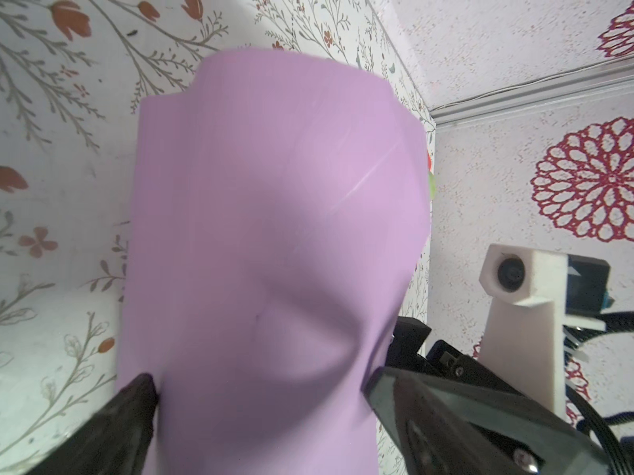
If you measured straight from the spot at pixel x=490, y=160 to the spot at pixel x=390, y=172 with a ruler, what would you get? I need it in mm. about 669 millimeters
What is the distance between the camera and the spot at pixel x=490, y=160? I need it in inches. about 25.3 inches
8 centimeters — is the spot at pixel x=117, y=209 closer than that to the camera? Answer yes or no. no
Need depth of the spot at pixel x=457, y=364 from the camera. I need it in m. about 0.190 meters
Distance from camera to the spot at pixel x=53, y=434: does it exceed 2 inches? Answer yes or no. yes
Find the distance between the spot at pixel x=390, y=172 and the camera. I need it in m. about 0.092 meters
